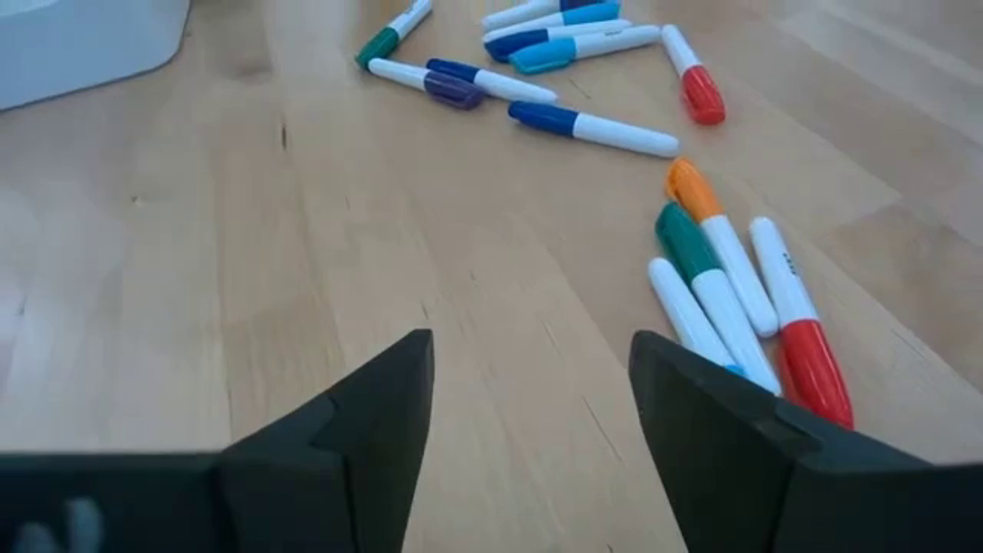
Turned a quarter turn clockwise, would the blue marker at (x=503, y=46) sit above the red-capped marker at (x=701, y=94) in the picture? Answer: yes
Which way in the image would the blue marker at (x=503, y=46) need to slide to cover the red-capped marker at (x=701, y=94), left or right? Answer: right
